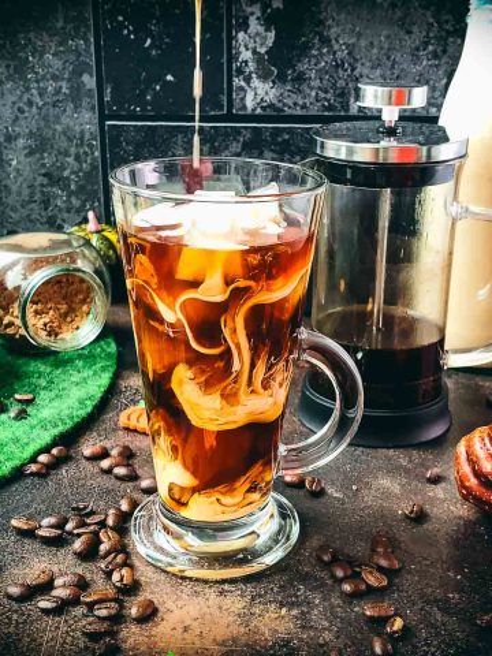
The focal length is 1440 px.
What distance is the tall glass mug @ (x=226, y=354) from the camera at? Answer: 0.539 meters
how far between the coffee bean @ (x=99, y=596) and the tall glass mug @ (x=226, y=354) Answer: 0.102 meters
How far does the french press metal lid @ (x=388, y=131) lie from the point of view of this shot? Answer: 0.623 meters
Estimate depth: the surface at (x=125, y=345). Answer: 0.744 meters
